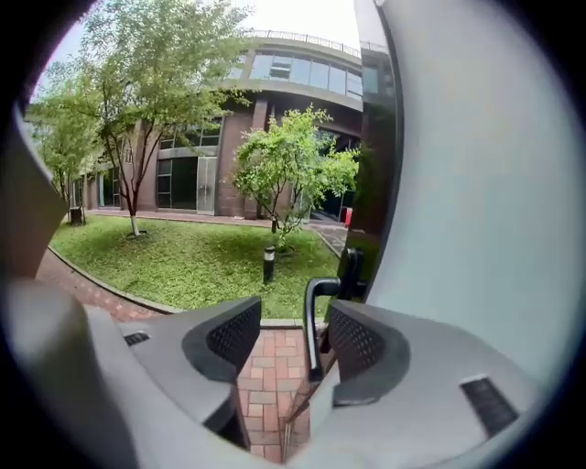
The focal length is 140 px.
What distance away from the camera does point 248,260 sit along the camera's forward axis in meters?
2.36

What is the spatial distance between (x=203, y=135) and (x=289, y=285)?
705.9 cm

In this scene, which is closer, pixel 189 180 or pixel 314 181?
pixel 314 181

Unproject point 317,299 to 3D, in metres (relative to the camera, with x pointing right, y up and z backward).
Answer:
(0.293, -0.868, -1.587)

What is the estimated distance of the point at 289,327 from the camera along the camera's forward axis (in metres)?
1.18

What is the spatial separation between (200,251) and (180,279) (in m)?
0.94

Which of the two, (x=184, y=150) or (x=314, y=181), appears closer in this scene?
(x=314, y=181)

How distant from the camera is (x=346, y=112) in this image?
4.66 meters

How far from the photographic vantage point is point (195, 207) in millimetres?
5539

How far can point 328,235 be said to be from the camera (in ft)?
14.62

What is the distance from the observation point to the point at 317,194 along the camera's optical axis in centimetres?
230.2

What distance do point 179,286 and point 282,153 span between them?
2282mm

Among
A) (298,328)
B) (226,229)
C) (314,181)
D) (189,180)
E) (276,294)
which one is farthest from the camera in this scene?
(189,180)

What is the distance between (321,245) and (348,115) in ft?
19.20

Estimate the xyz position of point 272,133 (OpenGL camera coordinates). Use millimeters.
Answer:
(-417, 1899, -2313)

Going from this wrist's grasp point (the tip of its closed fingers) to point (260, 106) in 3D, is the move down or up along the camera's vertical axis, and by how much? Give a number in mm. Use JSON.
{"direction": "up", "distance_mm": 5098}

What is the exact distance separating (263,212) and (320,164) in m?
4.06

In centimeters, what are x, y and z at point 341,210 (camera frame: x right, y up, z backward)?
(227.0, 98.6, -631.5)

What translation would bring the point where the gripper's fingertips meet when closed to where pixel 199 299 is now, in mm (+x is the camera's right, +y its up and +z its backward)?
(-1097, -745, -1201)

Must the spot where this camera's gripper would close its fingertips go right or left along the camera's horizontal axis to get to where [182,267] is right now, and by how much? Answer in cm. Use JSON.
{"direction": "left", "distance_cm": 175.3}

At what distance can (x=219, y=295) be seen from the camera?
1442 mm

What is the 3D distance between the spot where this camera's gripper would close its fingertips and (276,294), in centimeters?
170.7

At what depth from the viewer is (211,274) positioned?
70.76 inches

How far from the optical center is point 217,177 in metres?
5.29

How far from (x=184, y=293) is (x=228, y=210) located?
16.212ft

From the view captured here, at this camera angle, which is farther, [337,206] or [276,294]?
[337,206]

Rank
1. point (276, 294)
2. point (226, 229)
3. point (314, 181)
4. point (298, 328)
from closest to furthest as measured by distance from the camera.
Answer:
1. point (298, 328)
2. point (276, 294)
3. point (314, 181)
4. point (226, 229)
